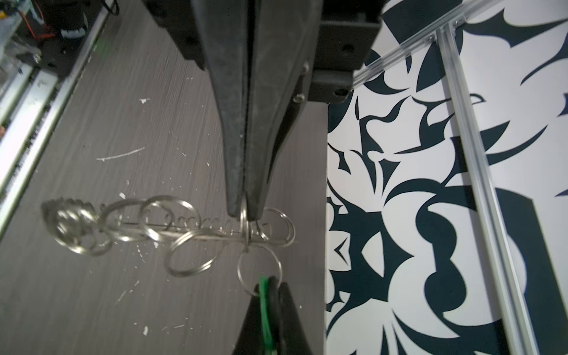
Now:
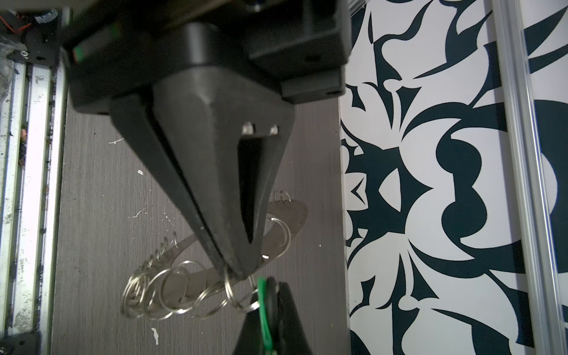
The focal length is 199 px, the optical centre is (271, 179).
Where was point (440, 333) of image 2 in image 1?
out of view
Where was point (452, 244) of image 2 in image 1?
[435, 319]
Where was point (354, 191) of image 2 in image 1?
[337, 250]
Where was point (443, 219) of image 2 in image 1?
[426, 290]
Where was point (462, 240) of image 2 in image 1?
[445, 314]
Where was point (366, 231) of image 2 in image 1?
[348, 295]
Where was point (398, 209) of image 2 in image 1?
[381, 275]
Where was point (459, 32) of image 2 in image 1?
[429, 124]
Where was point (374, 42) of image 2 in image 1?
[359, 119]
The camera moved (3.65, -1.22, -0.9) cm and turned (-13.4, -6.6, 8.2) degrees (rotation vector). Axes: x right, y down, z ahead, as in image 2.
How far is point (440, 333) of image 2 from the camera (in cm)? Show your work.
Match in image 1: out of view, so can't triangulate
Estimated depth ≈ 47.6 cm
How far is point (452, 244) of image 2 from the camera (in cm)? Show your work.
Match in image 1: (435, 319)
Lens distortion: small, but non-square pixels can throw off triangulation
Estimated depth ≈ 46.2 cm
